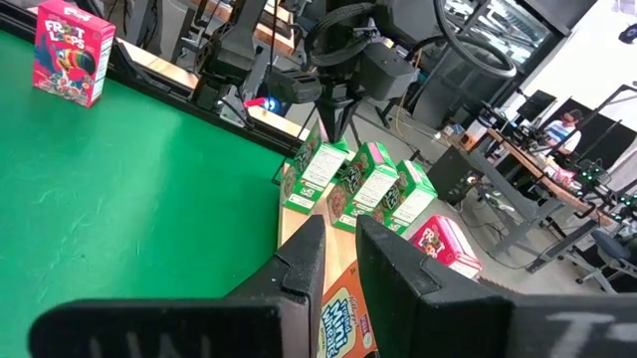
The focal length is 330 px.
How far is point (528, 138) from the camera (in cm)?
337.3
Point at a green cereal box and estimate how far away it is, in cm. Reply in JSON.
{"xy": [365, 182], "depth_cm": 44.6}
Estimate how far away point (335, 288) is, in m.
0.271
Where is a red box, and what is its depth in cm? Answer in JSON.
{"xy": [74, 34], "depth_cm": 41.8}
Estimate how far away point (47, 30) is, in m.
0.412
